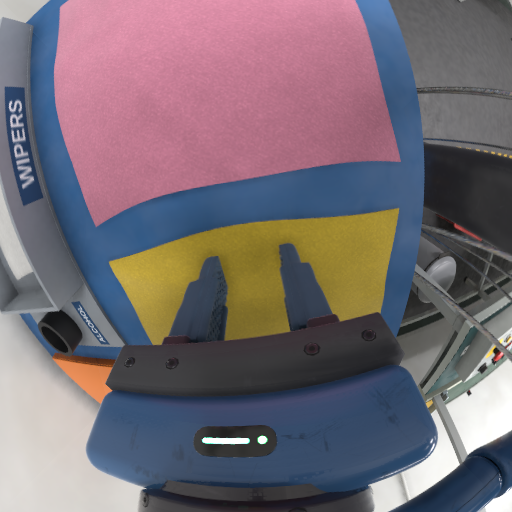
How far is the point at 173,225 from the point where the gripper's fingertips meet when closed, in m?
0.066

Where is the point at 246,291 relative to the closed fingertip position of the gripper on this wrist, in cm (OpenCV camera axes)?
(-0.5, 2.2, 2.8)

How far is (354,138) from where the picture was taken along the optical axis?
0.411ft

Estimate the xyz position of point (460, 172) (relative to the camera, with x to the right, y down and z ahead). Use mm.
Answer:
(383, -157, 259)

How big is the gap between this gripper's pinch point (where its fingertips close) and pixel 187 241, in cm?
5.3

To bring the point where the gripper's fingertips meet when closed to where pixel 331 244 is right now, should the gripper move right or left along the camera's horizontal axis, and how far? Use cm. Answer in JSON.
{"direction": "right", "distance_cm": 6.2}

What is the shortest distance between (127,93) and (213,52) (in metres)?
0.066

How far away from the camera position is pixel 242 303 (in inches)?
7.38

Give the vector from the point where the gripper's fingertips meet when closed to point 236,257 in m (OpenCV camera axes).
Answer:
(-0.012, -0.007, 0.013)

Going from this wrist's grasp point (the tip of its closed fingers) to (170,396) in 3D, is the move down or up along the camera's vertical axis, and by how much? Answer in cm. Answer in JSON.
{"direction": "down", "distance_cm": 3.2}

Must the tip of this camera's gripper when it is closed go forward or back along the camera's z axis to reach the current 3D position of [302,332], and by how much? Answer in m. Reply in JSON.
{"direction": "back", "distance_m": 0.090}

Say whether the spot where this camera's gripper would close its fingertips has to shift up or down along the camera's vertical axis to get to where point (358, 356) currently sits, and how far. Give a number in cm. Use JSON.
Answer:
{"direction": "down", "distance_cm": 1.9}

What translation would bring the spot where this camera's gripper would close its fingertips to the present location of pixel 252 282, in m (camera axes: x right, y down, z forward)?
(0.000, 0.014, 0.024)

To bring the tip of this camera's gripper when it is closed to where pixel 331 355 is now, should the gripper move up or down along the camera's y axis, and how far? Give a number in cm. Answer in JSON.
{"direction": "down", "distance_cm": 1.9}

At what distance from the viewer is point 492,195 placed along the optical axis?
0.193 metres

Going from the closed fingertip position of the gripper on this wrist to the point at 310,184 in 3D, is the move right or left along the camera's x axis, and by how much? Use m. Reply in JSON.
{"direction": "right", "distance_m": 0.041}

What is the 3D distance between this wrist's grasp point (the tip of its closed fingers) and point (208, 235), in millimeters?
40

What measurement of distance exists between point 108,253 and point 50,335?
0.186m

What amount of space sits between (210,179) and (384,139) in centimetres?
12.9

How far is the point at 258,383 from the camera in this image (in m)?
0.050
